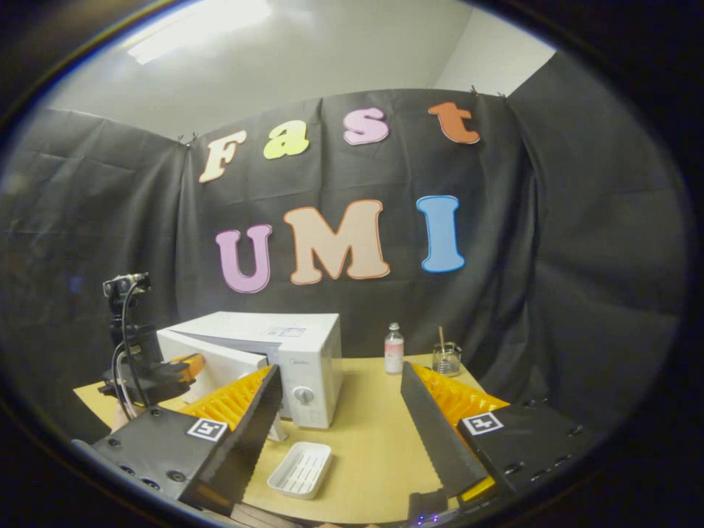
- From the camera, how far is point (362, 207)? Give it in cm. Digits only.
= 81.9
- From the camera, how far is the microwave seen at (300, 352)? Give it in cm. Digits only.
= 37.9
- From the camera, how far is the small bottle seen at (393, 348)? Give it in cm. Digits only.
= 67.9
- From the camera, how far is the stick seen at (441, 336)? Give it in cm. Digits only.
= 70.1
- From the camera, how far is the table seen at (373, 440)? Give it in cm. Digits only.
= 34.9
